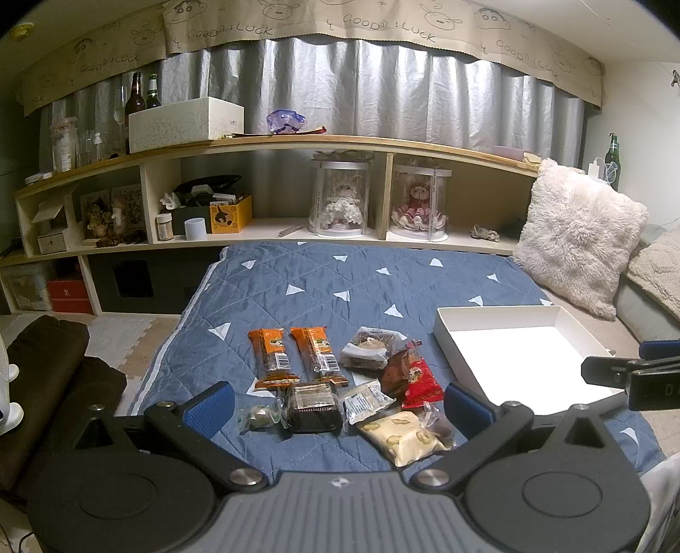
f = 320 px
Which has more distance from the camera: the blue quilt at (340, 277) or the red packet at (421, 379)?
Answer:
The farther one is the blue quilt.
How much distance separates the camera from the small white packet at (368, 400)?
Answer:
It's 38.2 cm away.
Looking at this photo, is the brown packet at (395, 370) or the green candy at (257, 417) farther from where the picture was taken?
Answer:
Looks like the brown packet.
From where this photo was taken, how far away is the yellow packet at (404, 434)?
Answer:
33.9 cm, roughly.
